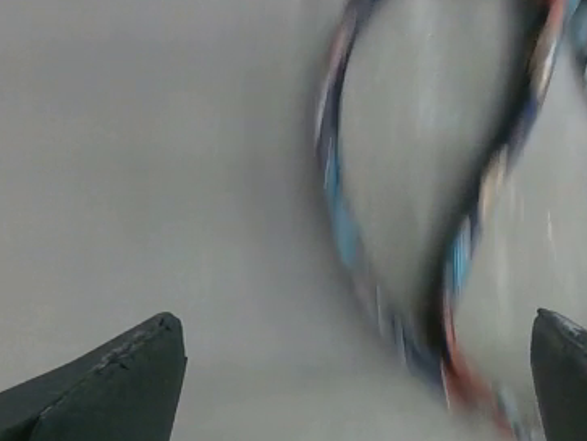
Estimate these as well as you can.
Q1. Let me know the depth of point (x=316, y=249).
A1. roughly 10 inches

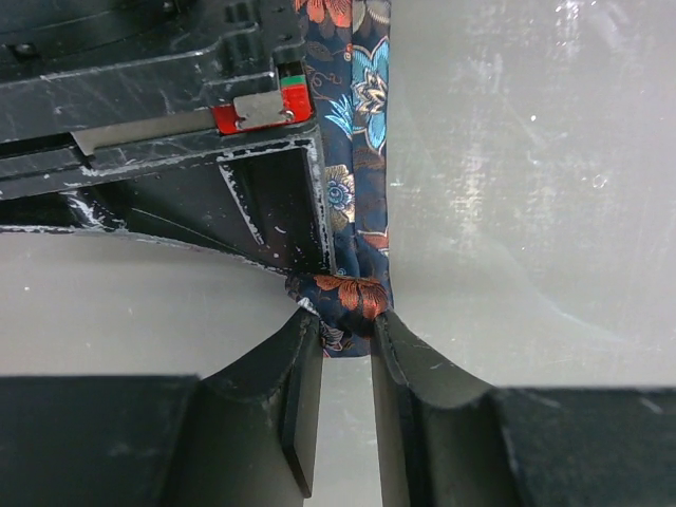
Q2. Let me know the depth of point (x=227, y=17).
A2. roughly 3 inches

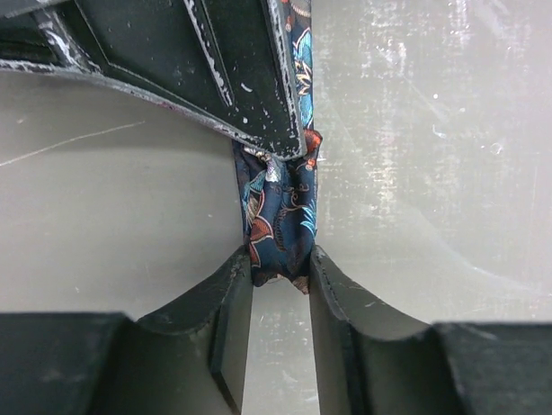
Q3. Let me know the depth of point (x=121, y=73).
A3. roughly 4 inches

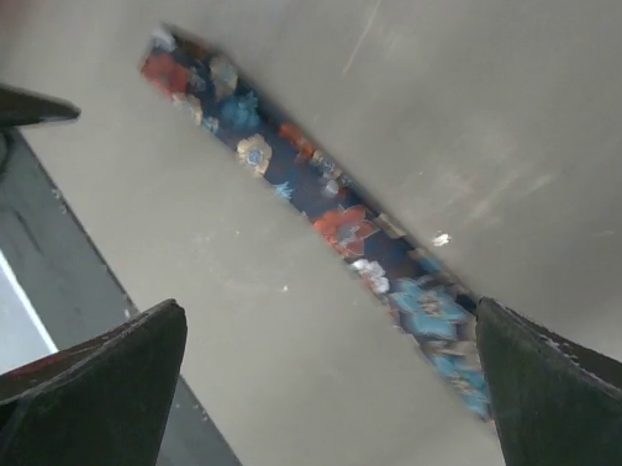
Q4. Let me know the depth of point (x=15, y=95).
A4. roughly 11 inches

